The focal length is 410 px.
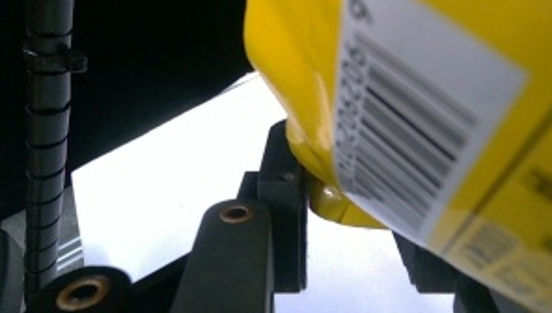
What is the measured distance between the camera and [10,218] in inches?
48.28

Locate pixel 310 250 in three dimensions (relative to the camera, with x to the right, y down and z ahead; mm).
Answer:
(20, 54, 235)

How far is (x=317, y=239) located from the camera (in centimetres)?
23.9

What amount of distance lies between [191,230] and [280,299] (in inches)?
3.15

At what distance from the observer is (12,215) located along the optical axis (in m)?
1.21

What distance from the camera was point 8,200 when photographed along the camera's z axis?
46.51 inches

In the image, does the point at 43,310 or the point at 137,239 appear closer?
the point at 43,310

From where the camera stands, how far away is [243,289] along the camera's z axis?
0.191 ft

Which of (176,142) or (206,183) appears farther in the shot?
(176,142)

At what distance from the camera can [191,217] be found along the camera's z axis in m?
0.28

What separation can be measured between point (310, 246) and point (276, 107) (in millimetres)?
131

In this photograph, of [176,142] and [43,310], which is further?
[176,142]

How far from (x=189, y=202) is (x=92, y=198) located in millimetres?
82

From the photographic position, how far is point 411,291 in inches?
7.99

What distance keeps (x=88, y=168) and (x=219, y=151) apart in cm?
11.1

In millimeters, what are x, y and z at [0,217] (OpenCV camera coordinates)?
(-756, 165, 1206)

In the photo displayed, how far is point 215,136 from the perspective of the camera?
324 millimetres

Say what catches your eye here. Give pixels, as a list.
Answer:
- barcode label [424,122]
